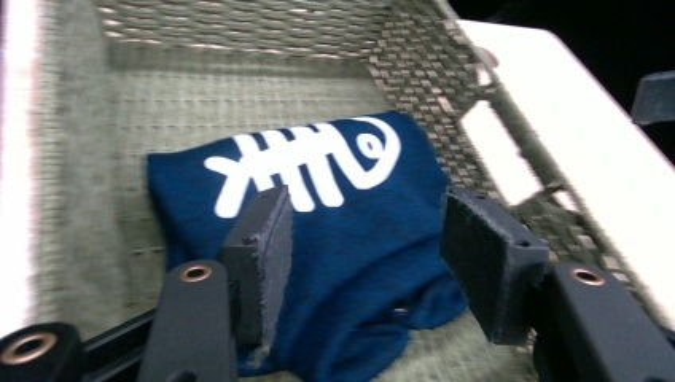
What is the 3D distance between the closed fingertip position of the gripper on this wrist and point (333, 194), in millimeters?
118

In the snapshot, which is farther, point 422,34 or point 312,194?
point 422,34

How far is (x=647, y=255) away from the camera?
40.4 centimetres

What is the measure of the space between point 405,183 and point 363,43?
7.67 inches

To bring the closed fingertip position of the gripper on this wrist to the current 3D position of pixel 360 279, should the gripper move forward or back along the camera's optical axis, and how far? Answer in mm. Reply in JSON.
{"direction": "forward", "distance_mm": 87}

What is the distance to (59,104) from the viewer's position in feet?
0.424

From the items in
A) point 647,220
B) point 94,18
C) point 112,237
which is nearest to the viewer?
point 112,237

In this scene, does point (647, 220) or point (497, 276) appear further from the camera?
point (647, 220)

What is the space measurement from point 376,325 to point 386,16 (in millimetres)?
297

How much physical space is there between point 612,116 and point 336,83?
49.2 cm

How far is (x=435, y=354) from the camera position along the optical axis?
0.243 metres

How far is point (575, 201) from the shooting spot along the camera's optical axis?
208 millimetres

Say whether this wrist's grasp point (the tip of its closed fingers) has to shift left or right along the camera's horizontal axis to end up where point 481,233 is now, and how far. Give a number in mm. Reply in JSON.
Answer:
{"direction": "right", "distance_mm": 24}

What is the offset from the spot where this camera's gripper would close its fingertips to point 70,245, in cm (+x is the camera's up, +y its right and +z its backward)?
(-1.1, -9.9, -0.1)

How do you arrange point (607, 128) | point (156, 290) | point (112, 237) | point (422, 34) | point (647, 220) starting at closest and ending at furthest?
point (112, 237) < point (156, 290) < point (422, 34) < point (647, 220) < point (607, 128)

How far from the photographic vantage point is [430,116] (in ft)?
1.025

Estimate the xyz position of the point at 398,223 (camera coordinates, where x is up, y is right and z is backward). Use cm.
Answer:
(-2.1, 4.0, -22.7)

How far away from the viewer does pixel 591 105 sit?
0.558 m

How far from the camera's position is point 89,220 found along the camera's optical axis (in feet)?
0.477

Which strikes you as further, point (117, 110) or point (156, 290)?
point (117, 110)

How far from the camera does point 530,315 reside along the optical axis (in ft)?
0.236

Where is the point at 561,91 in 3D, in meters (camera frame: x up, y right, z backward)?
(0.159, 0.356, -0.546)

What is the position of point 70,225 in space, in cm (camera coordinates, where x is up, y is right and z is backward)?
(-1.2, -9.2, -11.8)

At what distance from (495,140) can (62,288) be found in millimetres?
425

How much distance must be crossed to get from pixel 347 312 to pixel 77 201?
5.25 inches

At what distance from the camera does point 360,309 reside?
0.616 feet

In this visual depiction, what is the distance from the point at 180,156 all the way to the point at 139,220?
5.8cm
